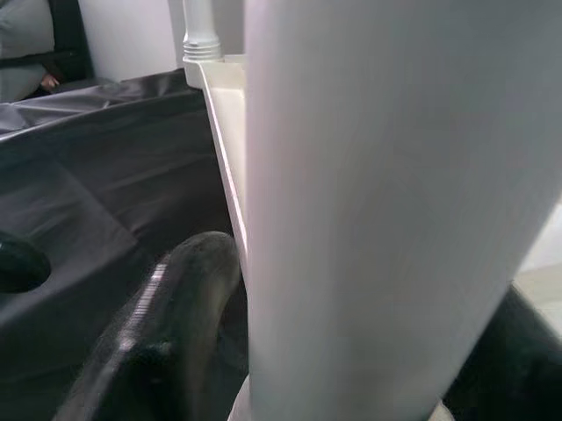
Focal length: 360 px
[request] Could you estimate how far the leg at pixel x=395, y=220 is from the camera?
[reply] 1.8in
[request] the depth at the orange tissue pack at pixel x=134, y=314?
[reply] no orange tissue pack in view
